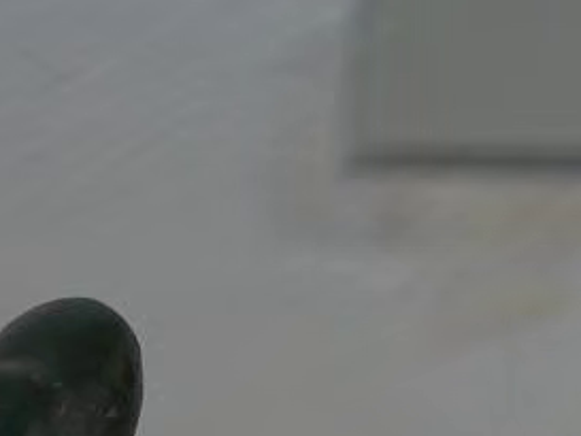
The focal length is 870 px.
- How far away does the spot at (203, 137) sit from the point where this was shot, in centimetres?
- Somewhere near 20 cm.
- Between the spot at (252, 105) and the spot at (533, 394), which is nearer the lens?
- The spot at (252, 105), I think.
- What distance is the spot at (256, 349) from the camera at, in centimetres?
- Looks like 23 cm.
- Tell me how far into the scene the spot at (224, 237) sits, measured from the camera. (Unit: centimetres)
- 21 cm.
- I want to know how far the spot at (388, 254) is from the camera. (Unit: centimetres)
- I'd estimate 22 cm.
- What's the distance from my viewpoint to the spot at (111, 188), in centimetres?
- That's 20 cm.
